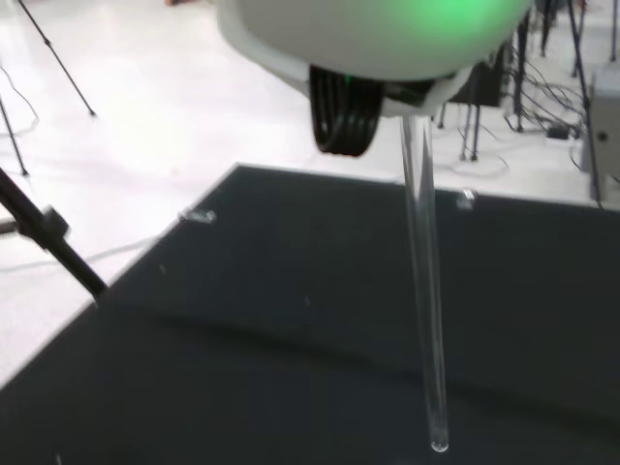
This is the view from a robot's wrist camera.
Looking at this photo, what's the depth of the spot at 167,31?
approximately 437.7 cm
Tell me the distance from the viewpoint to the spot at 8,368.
approximately 157.3 cm
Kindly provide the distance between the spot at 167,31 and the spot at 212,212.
approximately 398.4 cm
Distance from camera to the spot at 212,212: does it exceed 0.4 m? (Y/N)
Y
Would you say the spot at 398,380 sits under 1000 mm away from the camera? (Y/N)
Y
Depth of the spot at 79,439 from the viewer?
approximately 49.4 cm
